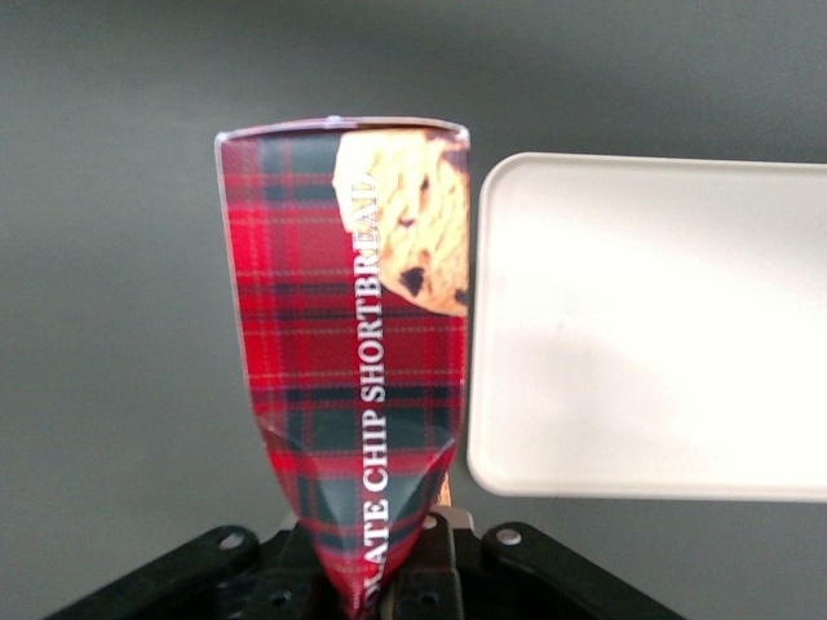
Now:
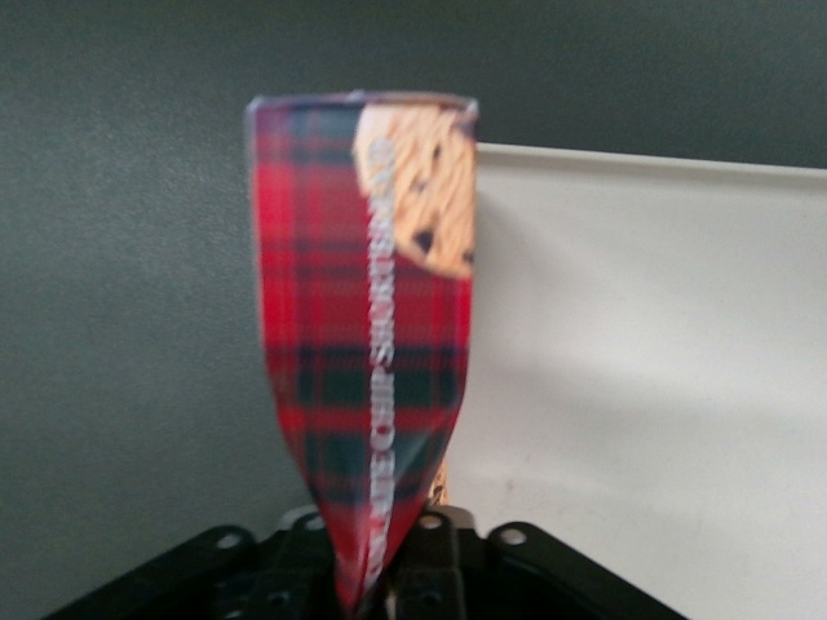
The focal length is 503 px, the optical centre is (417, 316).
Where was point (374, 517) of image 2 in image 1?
moved
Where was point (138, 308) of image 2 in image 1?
hidden
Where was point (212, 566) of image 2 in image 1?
on the gripper
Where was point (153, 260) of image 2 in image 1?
hidden
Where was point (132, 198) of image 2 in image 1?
hidden
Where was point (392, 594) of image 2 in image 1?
on the gripper
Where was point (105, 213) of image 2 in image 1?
hidden
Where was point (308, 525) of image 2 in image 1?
on the gripper
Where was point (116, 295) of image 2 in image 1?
hidden
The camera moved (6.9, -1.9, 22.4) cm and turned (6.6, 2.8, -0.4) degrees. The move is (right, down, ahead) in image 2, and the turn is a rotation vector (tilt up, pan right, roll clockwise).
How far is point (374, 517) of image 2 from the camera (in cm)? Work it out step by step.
In image 1: it moved, so can't triangulate
Depth by eye ≈ 10.1 cm
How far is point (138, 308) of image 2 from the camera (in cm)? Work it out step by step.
In image 1: hidden, so can't triangulate
Depth by eye ≈ 19.2 cm
